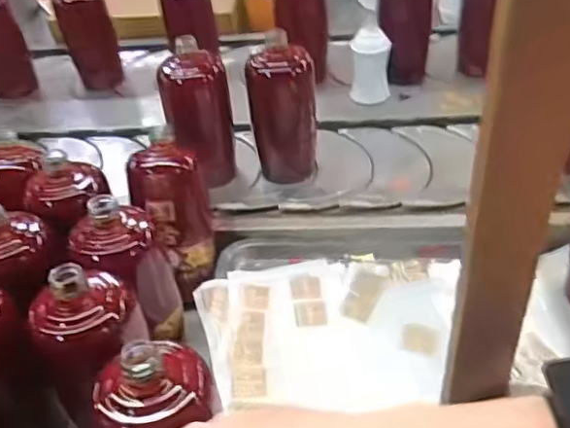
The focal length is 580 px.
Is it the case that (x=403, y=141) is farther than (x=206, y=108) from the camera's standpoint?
Yes

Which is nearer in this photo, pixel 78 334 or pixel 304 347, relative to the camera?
pixel 78 334

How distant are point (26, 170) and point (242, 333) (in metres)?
0.294

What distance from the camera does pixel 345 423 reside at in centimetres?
22.2

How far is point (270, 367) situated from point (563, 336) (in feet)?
0.936

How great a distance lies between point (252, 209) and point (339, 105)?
27.0cm

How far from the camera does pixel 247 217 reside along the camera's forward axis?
2.321ft

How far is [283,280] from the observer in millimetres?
651

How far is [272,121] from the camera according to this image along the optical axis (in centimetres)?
71.6

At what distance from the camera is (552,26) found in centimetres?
24.9

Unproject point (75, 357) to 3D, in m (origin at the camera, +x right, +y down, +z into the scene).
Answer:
(-0.155, 0.106, 0.426)

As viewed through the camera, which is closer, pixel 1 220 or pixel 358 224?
pixel 1 220

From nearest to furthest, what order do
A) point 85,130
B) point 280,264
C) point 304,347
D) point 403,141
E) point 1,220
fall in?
point 1,220 → point 304,347 → point 280,264 → point 403,141 → point 85,130

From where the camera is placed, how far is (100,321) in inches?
17.08

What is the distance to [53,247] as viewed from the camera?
0.530 m

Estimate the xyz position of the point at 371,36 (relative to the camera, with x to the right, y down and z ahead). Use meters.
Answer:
(0.124, -0.254, 0.829)

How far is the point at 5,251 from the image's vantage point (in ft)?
1.658

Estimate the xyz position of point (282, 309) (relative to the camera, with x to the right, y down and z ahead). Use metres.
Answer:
(-0.003, 0.103, 0.619)

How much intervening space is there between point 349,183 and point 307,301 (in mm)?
201

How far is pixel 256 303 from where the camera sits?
623 mm

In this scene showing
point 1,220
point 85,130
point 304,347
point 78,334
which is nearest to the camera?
point 78,334

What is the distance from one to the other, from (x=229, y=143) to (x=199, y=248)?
0.594 feet

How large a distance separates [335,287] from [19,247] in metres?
0.321
